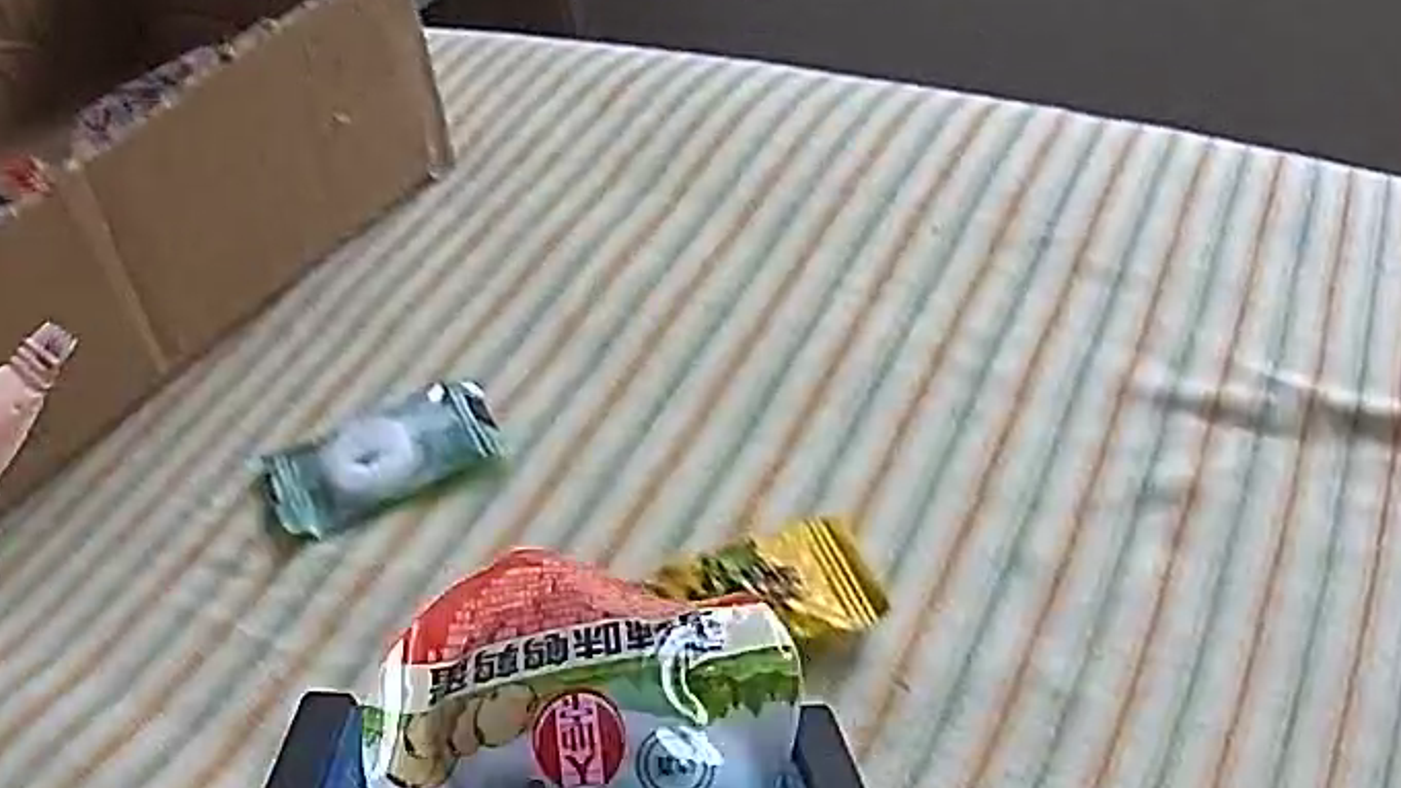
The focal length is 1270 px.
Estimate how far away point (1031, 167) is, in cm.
28.0
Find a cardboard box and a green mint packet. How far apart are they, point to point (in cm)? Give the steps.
Cardboard box: at (286, 149), depth ≈ 28.0 cm
Green mint packet: at (389, 455), depth ≈ 24.6 cm
Difference across the image ≈ 7.4 cm
Depth difference = 28.0 − 24.6 = 3.4 cm
Total distance = √(difference across the image² + depth difference²) = √(7.4² + 3.4²) = 8.1 cm
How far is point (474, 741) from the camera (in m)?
0.11
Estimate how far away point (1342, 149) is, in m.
0.62
